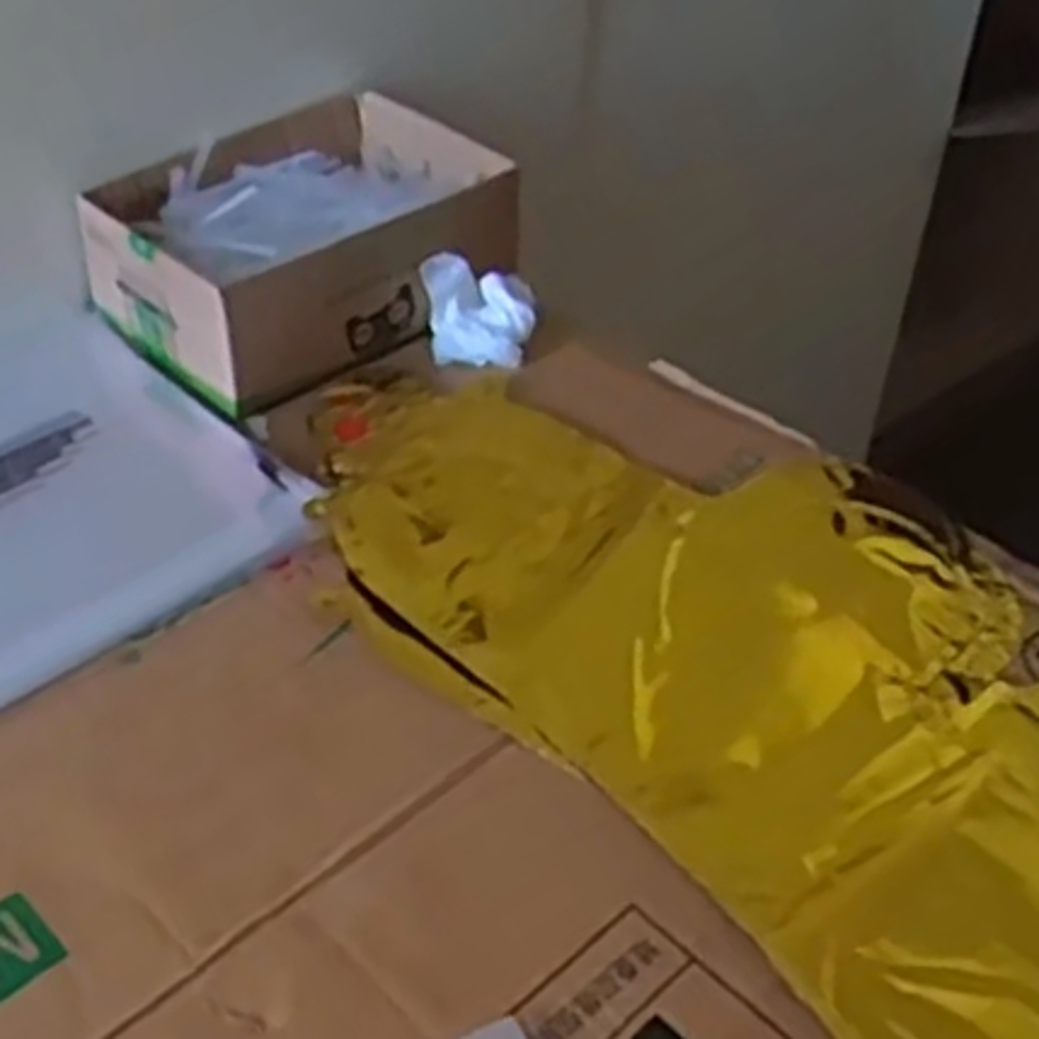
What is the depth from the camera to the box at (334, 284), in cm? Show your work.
Edge pixels: (108, 325), (517, 164)
True span parallel to the image plane ≈ 22.2 cm
Apparent span = sqrt((517 - 108)^2 + (325 - 164)^2) = 440 px
Focal length ≈ 1470 px
Distance = focal length * true span / apparent span = 1470 * 22.2 / 440 = 74.2 cm
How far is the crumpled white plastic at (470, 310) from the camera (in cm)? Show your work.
Edge pixels: (429, 310), (537, 311)
True span parallel to the image plane ≈ 5.1 cm
Apparent span = sqrt((537 - 429)^2 + (311 - 310)^2) = 108 px
Distance = focal length * true span / apparent span = 1470 * 5.1 / 108 = 69.4 cm
